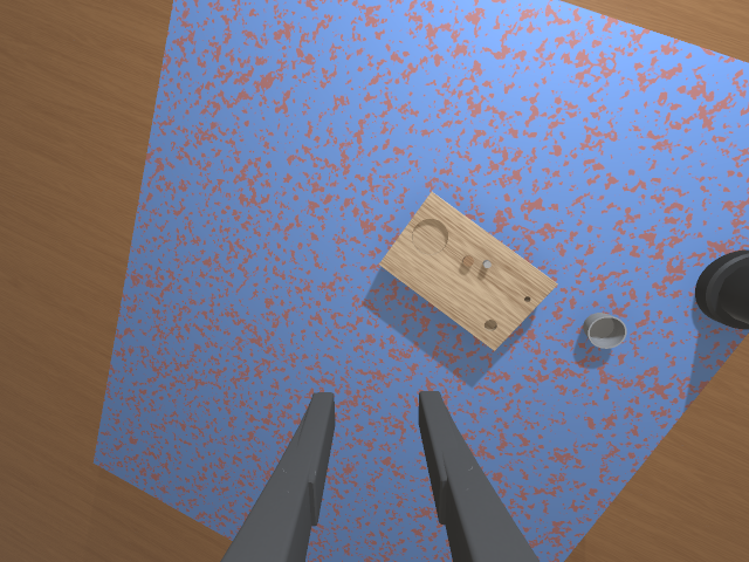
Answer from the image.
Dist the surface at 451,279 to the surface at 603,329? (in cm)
21.1
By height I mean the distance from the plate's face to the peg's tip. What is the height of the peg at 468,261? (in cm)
0.8
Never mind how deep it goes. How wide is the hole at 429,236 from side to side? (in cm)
4.4
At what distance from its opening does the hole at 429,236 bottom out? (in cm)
0.6
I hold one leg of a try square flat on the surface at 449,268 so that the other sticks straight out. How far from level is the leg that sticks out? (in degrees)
90
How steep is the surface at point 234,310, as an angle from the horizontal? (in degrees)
0
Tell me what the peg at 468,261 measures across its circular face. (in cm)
1.2
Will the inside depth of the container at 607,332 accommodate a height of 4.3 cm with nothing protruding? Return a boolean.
False
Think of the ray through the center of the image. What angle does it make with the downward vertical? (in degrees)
17
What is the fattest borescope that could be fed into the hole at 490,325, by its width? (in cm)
1.5
